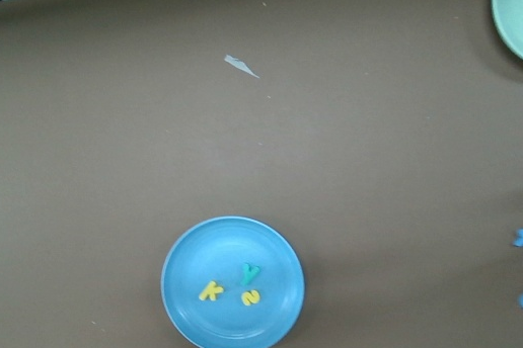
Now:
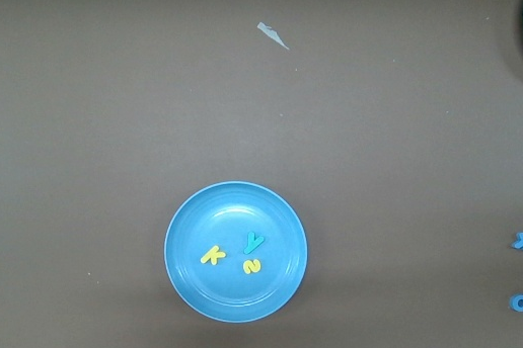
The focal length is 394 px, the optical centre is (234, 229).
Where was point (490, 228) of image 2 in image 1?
[488, 228]
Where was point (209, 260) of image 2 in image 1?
[208, 296]
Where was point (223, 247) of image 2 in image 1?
[220, 282]
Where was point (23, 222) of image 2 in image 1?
[24, 280]
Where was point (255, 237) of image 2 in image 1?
[250, 268]
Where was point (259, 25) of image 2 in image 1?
[226, 58]
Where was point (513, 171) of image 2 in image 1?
[504, 168]
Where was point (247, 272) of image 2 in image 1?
[247, 304]
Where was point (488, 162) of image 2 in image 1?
[477, 162]
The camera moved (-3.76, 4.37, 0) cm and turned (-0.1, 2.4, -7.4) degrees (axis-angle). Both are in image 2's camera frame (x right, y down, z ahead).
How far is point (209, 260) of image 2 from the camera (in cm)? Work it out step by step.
Match in image 1: (208, 296)
Lens distortion: small
Corrected for the turn = (208, 296) rotated by (0.1, -2.4, 7.4) degrees = (183, 291)
Parallax in y = 291 - 260 = 31 px
Pixels from centre = 291 - 229 = 62 px
Depth = (focal length * move down - pixels from centre * move ahead) / parallax = (394 * 4.37 - 62 * 0) / 31 = (1721.78 - 0) / 31 = 1721.78 / 31 = 55.5 cm
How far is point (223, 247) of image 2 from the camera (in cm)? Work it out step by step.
Match in image 1: (220, 282)
Lens distortion: small
Corrected for the turn = (220, 282) rotated by (0.1, -2.4, 7.4) degrees = (197, 278)
Parallax in y = 278 - 247 = 31 px
Pixels from centre = 278 - 229 = 49 px
Depth = (focal length * move down - pixels from centre * move ahead) / parallax = (394 * 4.37 - 49 * 0) / 31 = (1721.78 - 0) / 31 = 1721.78 / 31 = 55.5 cm
